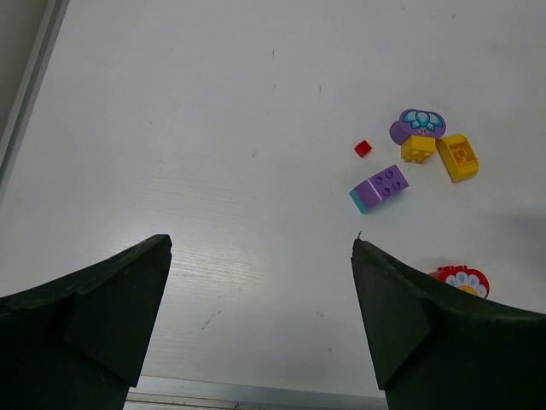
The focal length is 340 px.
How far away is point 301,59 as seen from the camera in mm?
475

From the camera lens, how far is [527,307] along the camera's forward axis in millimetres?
410

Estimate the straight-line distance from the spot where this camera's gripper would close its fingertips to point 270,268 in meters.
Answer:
0.253

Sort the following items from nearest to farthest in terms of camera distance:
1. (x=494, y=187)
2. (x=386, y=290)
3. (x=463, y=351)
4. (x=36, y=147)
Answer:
(x=463, y=351)
(x=386, y=290)
(x=36, y=147)
(x=494, y=187)

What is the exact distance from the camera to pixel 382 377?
107 mm

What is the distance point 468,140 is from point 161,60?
440mm

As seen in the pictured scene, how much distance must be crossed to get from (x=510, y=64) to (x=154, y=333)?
0.623 m

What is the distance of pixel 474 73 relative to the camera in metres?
0.494

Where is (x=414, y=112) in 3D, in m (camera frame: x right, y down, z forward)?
(0.183, -0.124, 0.432)

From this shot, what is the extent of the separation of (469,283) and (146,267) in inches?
14.92

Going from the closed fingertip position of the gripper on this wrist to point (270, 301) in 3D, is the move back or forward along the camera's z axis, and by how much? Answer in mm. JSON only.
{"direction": "forward", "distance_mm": 238}

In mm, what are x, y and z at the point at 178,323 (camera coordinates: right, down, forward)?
(-105, 129, 373)

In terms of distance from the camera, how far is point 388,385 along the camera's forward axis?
0.102m

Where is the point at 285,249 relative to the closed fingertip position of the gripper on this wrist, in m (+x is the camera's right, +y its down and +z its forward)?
(0.021, 0.033, 0.254)

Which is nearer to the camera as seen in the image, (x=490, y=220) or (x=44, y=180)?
(x=44, y=180)

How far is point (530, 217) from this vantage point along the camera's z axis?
441 mm

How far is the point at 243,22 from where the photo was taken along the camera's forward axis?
1.587 feet

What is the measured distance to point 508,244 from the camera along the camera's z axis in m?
0.429

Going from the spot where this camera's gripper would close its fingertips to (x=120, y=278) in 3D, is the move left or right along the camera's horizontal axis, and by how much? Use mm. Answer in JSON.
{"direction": "left", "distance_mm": 41}

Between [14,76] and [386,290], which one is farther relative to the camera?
[14,76]

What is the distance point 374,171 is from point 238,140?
0.600ft

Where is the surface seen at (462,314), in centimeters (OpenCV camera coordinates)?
(3.7, 2.1, 6.5)

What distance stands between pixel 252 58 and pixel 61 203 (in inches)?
12.24

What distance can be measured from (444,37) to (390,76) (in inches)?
4.79

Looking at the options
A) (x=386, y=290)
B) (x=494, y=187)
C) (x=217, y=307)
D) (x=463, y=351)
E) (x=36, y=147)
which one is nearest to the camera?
(x=463, y=351)

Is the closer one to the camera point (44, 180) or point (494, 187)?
point (44, 180)

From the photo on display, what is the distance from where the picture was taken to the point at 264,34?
0.481m
